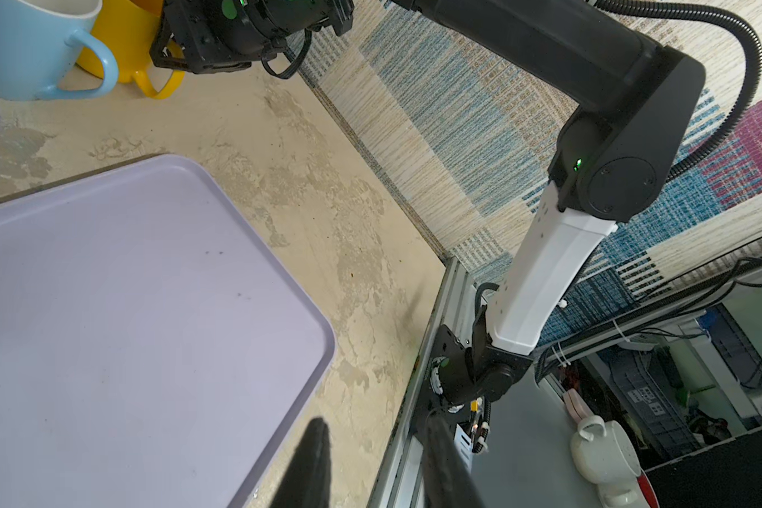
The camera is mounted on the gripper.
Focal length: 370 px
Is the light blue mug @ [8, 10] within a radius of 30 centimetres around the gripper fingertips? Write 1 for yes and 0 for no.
0

